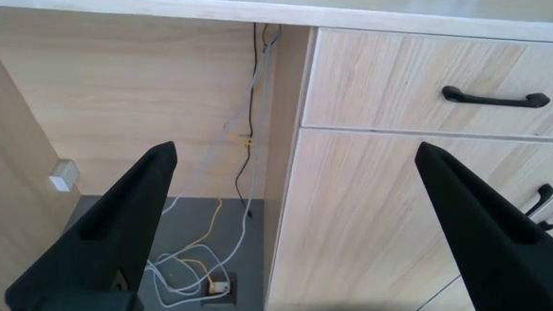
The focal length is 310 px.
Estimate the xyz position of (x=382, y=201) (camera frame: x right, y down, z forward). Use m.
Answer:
(0.174, 0.077, 0.525)

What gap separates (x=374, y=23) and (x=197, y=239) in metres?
1.051

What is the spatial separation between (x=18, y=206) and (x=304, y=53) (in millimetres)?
1016

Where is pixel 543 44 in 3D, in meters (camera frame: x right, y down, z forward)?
(0.269, -0.113, 0.333)

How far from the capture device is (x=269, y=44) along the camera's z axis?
0.821 meters

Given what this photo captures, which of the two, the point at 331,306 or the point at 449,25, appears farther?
the point at 331,306

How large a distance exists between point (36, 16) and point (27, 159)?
42.4 cm

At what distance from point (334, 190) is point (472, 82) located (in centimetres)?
23.2

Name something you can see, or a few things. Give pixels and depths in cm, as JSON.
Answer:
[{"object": "drawer handle", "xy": [495, 101], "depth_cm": 36.3}]

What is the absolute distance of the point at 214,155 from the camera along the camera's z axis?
3.742 feet

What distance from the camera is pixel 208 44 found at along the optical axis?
857 millimetres

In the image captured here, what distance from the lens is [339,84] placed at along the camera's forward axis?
0.363 m

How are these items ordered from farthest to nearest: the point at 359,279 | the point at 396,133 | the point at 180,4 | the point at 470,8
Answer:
the point at 359,279, the point at 396,133, the point at 470,8, the point at 180,4

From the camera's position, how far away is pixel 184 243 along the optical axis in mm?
1178

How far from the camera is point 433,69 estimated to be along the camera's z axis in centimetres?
35.1

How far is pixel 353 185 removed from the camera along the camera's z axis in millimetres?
493

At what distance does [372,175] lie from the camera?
1.561 ft

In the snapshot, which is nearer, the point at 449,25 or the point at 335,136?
the point at 449,25
